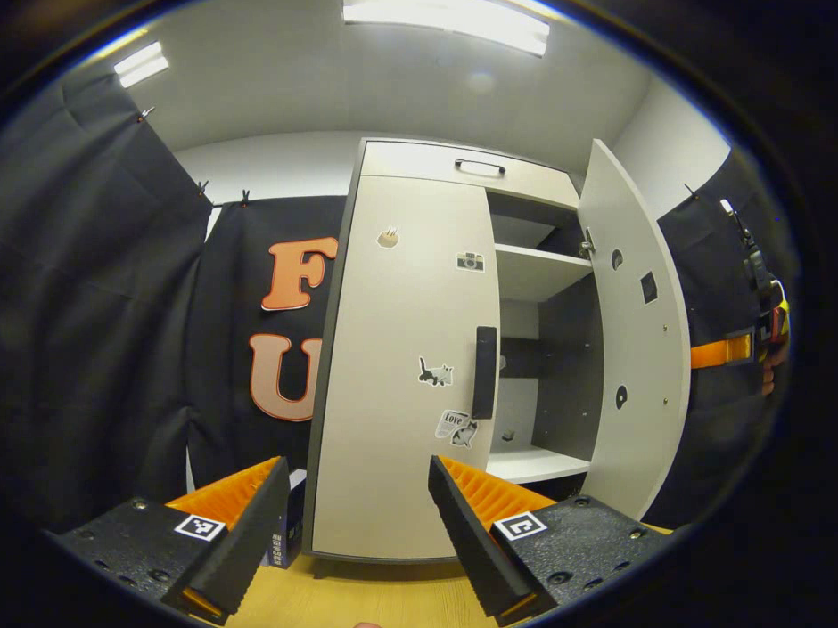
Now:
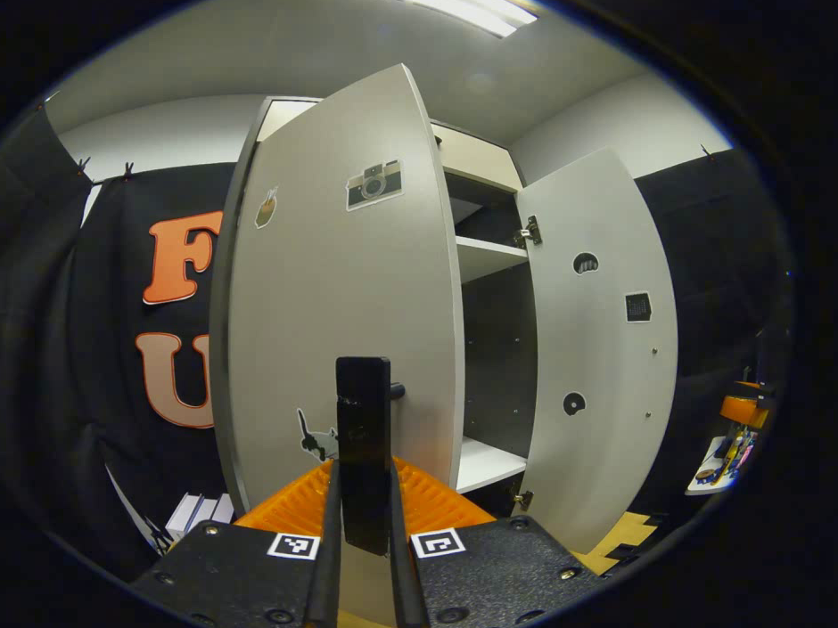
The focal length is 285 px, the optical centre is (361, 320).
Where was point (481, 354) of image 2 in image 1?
[551, 367]
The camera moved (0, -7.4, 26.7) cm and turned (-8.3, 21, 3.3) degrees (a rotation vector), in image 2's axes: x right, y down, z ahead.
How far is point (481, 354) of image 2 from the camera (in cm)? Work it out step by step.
Match in image 1: (551, 367)
Lens distortion: too large to triangulate
Depth by eye ≈ 62.3 cm
